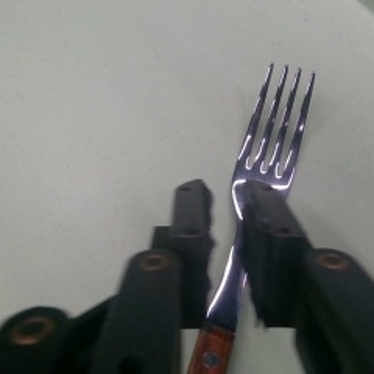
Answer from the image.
Where along the depth axis is the tray at pixel <21, 117>, counting from the camera?
Options: 3.0 cm | 5.3 cm | 17.0 cm | 9.5 cm
17.0 cm
Estimate the camera's range to the spot at <251, 184>.
Options: 7.7 cm | 15.9 cm | 11.0 cm
11.0 cm
Range to the spot at <161, 189>?
Options: 15.2 cm | 7.4 cm
15.2 cm
Can you tell how far the spot at <21, 339> is from the camera?
Options: 2.2 cm | 1.4 cm | 5.5 cm | 3.5 cm
5.5 cm
Verify: the spot at <38, 212> has smaller depth from the camera than the spot at <245, 302>.
Options: No | Yes
No
How far away does the spot at <21, 292> sit from the point where this was shot?
Options: 24.4 cm | 9.2 cm | 15.0 cm | 39.8 cm
15.0 cm
Work out how far the spot at <301, 48> is from the camera's viewpoint.
Options: 15.8 cm | 34.1 cm | 50.1 cm | 23.3 cm
15.8 cm
